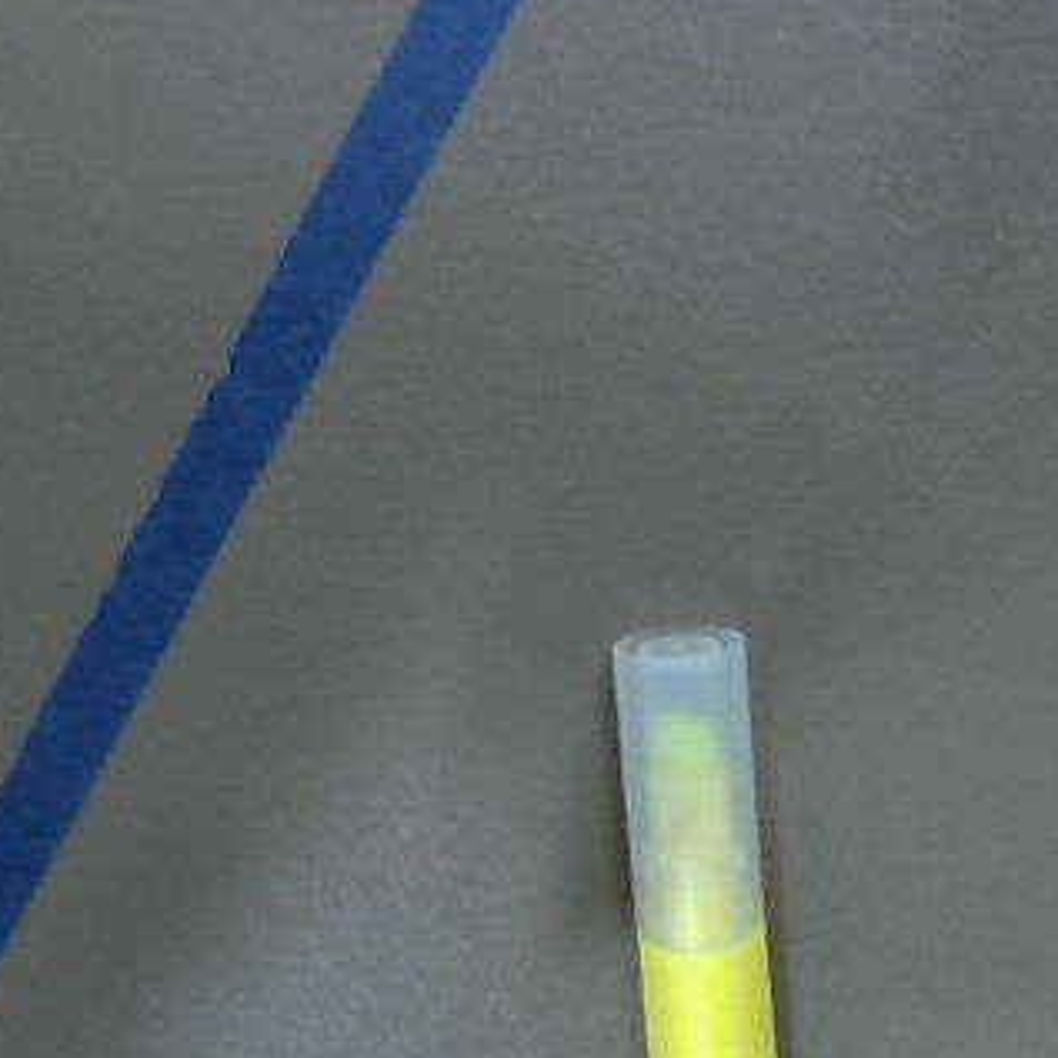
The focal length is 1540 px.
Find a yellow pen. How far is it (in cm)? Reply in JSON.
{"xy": [675, 679], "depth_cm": 17.7}
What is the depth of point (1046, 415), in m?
0.18
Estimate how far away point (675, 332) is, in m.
0.18
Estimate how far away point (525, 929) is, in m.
0.19
